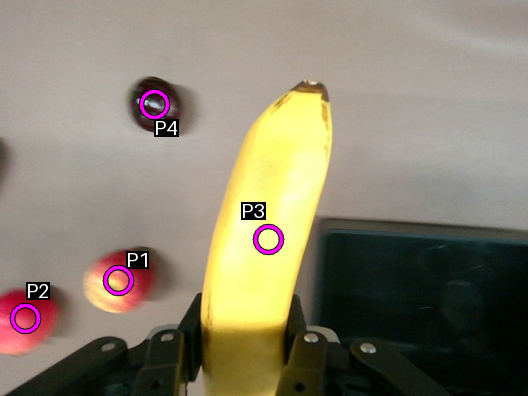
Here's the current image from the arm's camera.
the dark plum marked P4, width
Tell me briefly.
Side to side, the width of the dark plum marked P4 is about 5.5 centimeters.
